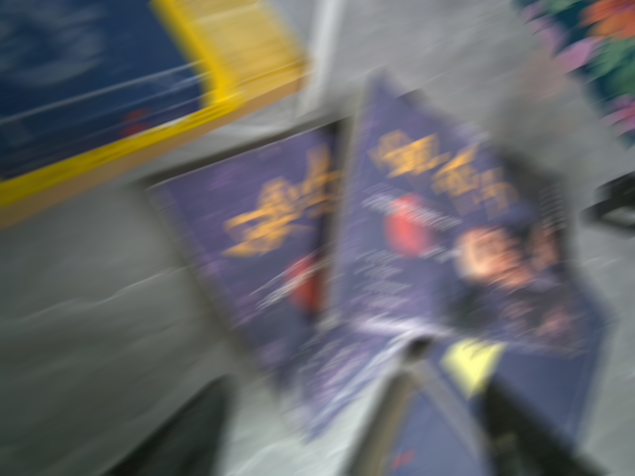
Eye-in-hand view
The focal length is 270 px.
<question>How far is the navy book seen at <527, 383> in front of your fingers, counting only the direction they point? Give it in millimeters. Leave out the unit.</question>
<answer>68</answer>
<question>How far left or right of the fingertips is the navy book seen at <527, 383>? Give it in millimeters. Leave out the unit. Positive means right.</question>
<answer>127</answer>
